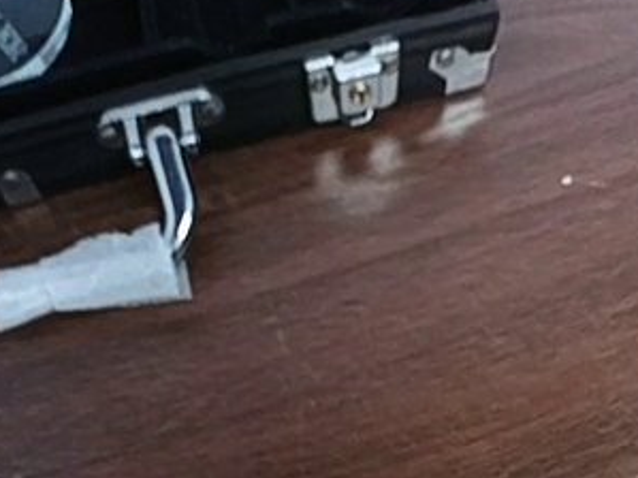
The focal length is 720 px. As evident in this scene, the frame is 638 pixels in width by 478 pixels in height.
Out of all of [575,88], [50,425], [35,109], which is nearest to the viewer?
[50,425]

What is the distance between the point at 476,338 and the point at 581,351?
0.088 ft

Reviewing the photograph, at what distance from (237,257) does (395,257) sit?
0.042 m

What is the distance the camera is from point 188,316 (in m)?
0.183

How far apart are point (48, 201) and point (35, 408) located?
2.60 inches

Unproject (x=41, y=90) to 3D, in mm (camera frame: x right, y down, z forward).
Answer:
(-77, -40, 186)

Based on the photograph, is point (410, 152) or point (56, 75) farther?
point (410, 152)

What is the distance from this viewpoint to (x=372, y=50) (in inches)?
7.48

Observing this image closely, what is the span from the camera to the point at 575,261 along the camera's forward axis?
184mm

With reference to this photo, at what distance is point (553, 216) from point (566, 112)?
41 millimetres

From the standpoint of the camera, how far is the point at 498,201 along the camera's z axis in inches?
7.73

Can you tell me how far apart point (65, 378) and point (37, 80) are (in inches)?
3.22

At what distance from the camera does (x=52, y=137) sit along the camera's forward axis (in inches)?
7.26

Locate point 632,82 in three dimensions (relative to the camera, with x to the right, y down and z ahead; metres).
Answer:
(0.104, -0.050, 0.218)

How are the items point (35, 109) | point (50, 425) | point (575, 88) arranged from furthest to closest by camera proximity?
1. point (575, 88)
2. point (35, 109)
3. point (50, 425)

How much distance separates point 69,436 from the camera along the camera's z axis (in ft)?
0.544

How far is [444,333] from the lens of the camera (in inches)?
6.91

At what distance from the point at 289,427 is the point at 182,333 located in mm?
37

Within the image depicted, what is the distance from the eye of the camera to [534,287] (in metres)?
0.181

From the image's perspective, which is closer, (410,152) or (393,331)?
(393,331)

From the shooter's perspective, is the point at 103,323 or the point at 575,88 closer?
the point at 103,323

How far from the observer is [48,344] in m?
0.180

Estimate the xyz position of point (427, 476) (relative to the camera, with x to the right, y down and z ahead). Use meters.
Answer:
(0.024, 0.054, 0.156)
